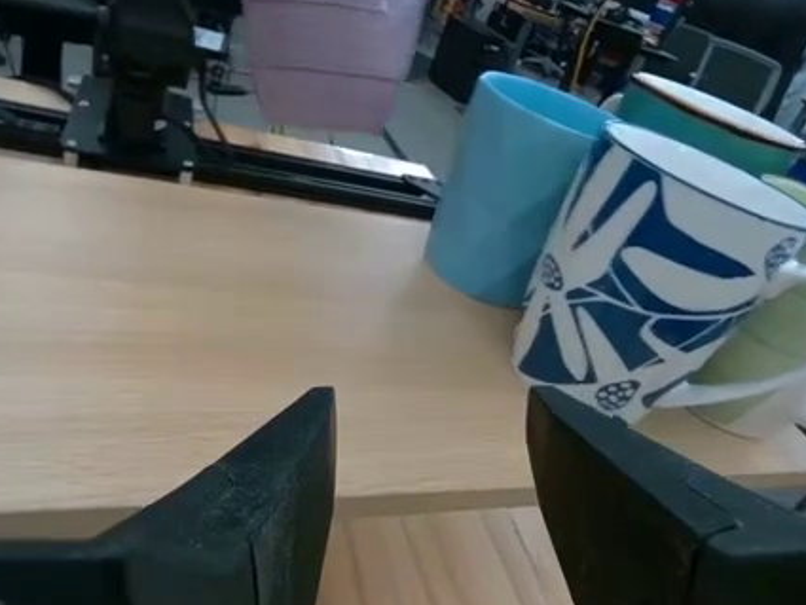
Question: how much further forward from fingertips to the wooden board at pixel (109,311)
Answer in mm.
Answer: 115 mm

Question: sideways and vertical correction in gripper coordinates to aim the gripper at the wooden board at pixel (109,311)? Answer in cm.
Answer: left 11.1 cm and down 2.7 cm

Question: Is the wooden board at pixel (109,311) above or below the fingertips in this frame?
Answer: above

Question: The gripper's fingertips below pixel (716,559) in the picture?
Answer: no

